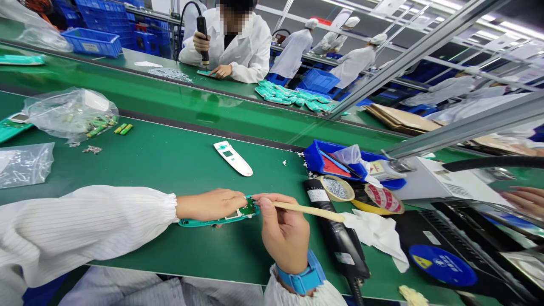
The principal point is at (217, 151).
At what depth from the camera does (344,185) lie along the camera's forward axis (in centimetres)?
33.7

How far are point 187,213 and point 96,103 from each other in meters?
0.33

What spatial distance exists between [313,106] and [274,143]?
488 mm

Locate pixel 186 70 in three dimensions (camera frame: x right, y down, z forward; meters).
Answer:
(-0.164, -0.576, 0.716)

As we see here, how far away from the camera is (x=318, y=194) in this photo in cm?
28.2

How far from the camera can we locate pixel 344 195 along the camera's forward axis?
32.0cm

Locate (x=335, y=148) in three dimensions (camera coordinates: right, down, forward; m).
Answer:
(0.332, -0.010, 0.377)

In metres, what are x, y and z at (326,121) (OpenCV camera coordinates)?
(0.556, -0.204, 0.681)

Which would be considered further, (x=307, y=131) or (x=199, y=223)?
(x=307, y=131)

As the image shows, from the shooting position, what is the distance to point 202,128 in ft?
1.27

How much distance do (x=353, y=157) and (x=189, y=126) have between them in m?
0.43

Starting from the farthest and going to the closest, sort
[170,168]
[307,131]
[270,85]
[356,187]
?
[270,85] → [307,131] → [356,187] → [170,168]

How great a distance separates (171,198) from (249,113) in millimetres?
656

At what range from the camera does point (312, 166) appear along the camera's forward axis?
35.2 centimetres

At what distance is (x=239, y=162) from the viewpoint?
0.32 m

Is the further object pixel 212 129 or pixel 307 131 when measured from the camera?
pixel 307 131

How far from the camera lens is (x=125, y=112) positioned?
0.35 meters

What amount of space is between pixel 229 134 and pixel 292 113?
20.06 inches

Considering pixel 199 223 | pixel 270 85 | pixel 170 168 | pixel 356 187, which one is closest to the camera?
pixel 199 223

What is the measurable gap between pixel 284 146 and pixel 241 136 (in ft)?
0.46

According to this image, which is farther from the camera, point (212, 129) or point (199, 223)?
point (212, 129)

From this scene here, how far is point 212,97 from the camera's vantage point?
3.256 ft

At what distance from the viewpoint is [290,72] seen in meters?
2.52
